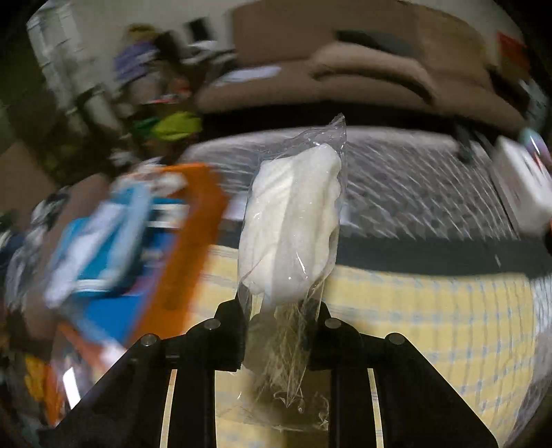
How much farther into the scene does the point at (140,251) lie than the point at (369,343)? The point at (140,251) sits 5.9 in further back.
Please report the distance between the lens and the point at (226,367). Its depth is about 2.7 in.
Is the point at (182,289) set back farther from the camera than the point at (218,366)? yes
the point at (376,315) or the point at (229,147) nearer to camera It's the point at (376,315).
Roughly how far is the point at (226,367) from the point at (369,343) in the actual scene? Straight line: 2.2 in.
